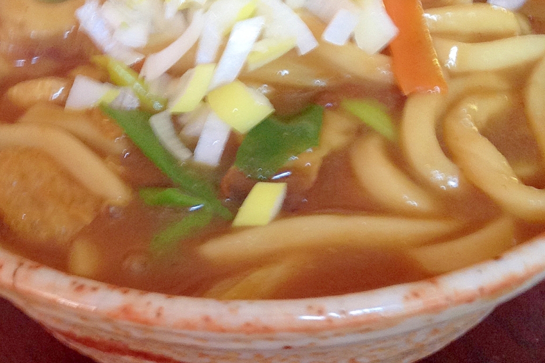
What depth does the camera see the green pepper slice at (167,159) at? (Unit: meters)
Depth: 0.25 meters.
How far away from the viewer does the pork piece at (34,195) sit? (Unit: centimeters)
Looks like 24 centimeters.
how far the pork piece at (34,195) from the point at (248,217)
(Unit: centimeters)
My estimate is 5 centimeters.
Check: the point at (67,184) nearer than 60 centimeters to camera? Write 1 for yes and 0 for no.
1
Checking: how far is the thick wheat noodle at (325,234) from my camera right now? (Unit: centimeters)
It's 23 centimeters away.
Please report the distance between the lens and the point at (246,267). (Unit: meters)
About 0.23 meters.
